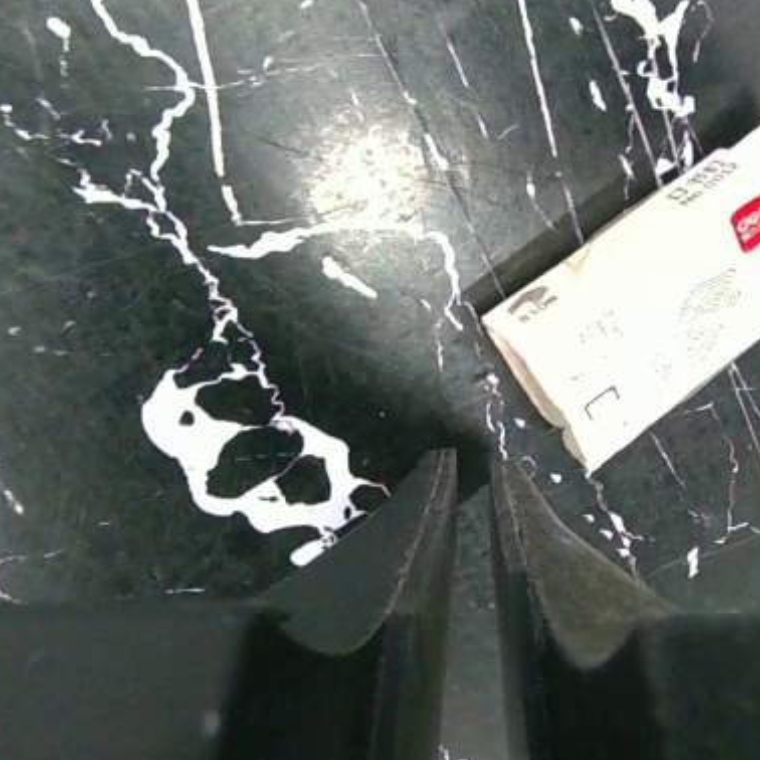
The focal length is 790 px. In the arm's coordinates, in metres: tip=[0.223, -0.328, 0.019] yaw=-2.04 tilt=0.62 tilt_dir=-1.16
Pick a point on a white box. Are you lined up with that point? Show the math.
White box: at (732, 250)
Going straight down, the gripper lands at: (462, 465)
Offset right in the picture: about 0.041 m
Offset up in the picture: about 0.043 m
Picture right, in the arm's axes = (cos(yaw), sin(yaw)) = (cos(-2.04), sin(-2.04)) = (-0.452, -0.892)
Picture up, in the arm's axes = (-sin(yaw), cos(yaw)) = (0.892, -0.452)
Move = offset right * picture right + offset up * picture up = 0.041 * (-0.452, -0.892) + 0.043 * (0.892, -0.452) = (0.020, -0.056) m
Target = tip + move = (0.223, -0.328) + (0.020, -0.056) = (0.243, -0.384) m
Length of the move = sqrt(0.020^2 + (-0.056)^2) = 0.059 m
Lined up (within 0.02 m)? 0.059 >= 0.02, so no
